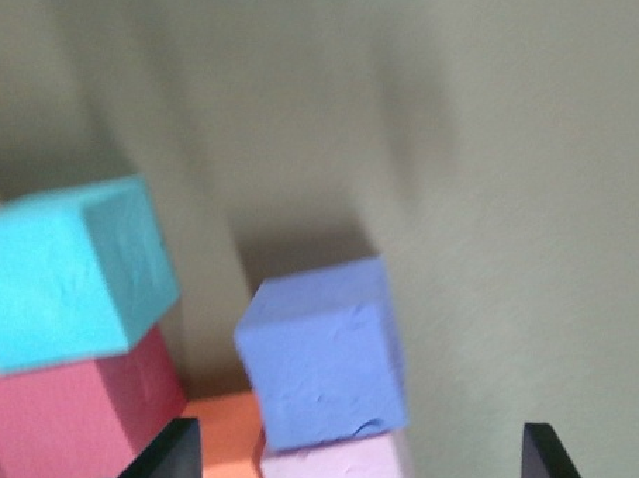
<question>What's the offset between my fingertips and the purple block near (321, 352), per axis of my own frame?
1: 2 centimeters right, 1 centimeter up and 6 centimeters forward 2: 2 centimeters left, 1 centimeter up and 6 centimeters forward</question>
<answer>2</answer>
